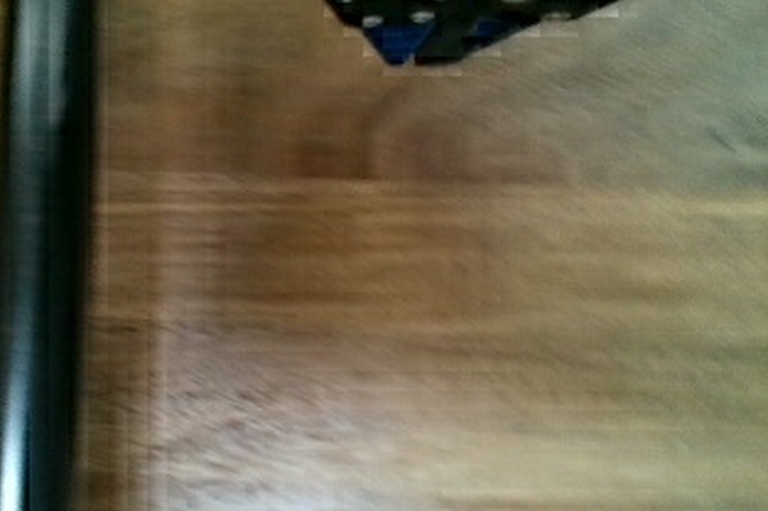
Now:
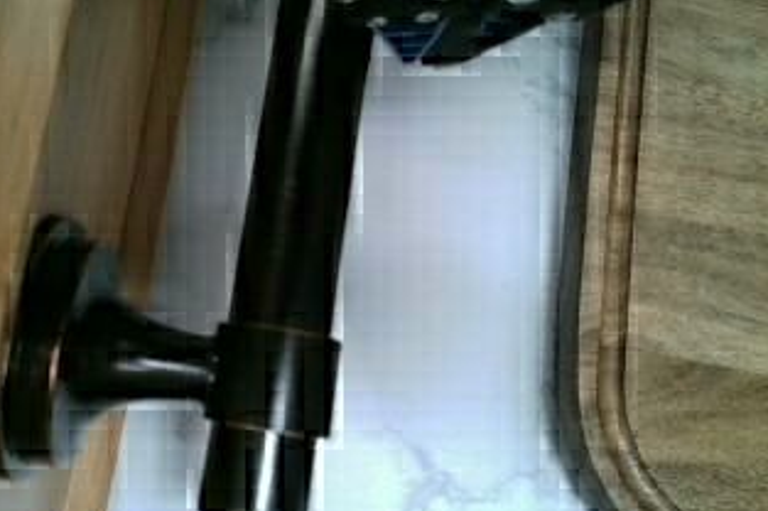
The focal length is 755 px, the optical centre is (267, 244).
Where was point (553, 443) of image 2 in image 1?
out of view
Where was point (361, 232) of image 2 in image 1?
out of view
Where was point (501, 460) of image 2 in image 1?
out of view
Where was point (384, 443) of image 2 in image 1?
out of view
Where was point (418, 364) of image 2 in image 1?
out of view
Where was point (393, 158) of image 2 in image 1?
out of view
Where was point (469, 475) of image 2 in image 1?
out of view
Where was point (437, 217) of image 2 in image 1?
out of view
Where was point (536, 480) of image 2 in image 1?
out of view
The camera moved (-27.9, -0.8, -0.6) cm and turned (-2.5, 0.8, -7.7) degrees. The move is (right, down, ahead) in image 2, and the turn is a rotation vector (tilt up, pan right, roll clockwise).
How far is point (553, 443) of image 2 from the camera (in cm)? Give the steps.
In image 1: out of view, so can't triangulate
Estimated depth ≈ 24.5 cm
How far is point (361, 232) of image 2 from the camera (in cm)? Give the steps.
In image 1: out of view, so can't triangulate
Estimated depth ≈ 25.8 cm
